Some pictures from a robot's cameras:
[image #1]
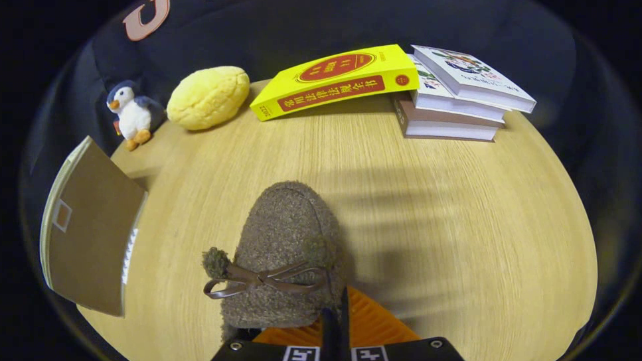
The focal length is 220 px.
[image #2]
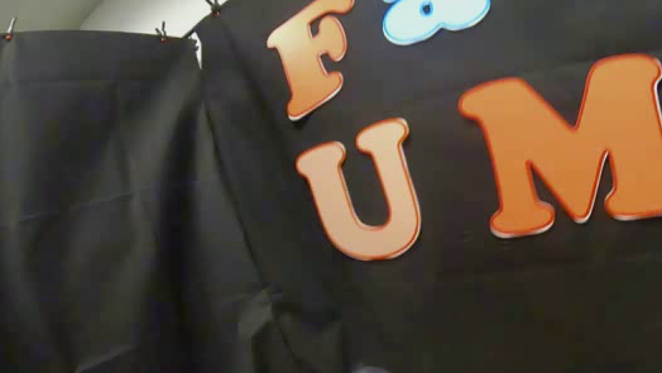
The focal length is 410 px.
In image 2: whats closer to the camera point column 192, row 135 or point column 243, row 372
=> That would be point column 243, row 372.
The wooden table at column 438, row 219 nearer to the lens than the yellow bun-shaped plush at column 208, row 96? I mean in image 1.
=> Yes
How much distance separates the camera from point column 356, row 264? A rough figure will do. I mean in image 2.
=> Maybe 100 cm.
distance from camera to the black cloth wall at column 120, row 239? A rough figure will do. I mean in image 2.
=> It's roughly 99 cm from the lens.
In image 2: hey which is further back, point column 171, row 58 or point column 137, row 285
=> Point column 171, row 58, it's more distant.
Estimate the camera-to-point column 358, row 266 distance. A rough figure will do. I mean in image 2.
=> Roughly 100 cm.
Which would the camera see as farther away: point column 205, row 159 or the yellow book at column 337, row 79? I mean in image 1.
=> The more distant is point column 205, row 159.
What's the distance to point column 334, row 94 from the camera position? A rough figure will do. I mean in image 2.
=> Estimated at 98 cm.
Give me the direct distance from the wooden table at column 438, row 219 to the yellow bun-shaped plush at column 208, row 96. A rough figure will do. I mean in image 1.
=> About 40 cm apart.
